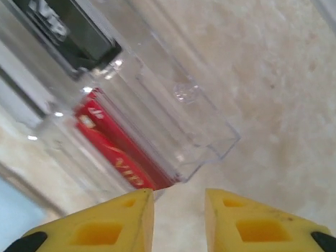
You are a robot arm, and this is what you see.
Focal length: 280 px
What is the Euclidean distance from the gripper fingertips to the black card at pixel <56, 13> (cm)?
15.0 centimetres

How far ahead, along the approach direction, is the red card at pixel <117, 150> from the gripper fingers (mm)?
107 millimetres

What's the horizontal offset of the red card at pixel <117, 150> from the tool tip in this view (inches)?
1.8 inches to the left

